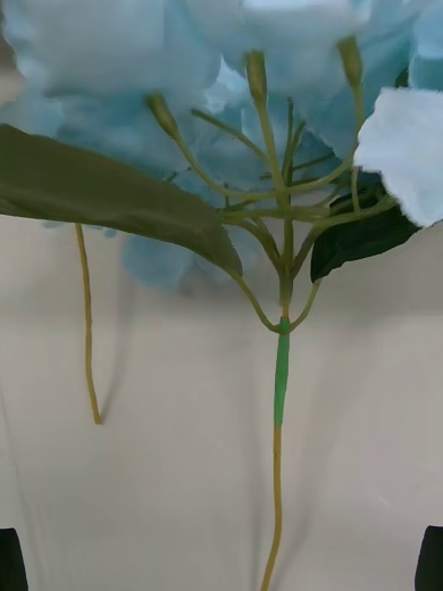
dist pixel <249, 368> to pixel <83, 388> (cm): 9.0
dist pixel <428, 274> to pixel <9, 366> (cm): 21.2
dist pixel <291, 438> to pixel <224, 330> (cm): 5.7
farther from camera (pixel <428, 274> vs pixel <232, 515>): pixel <232, 515>
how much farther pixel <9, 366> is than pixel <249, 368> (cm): 4.1
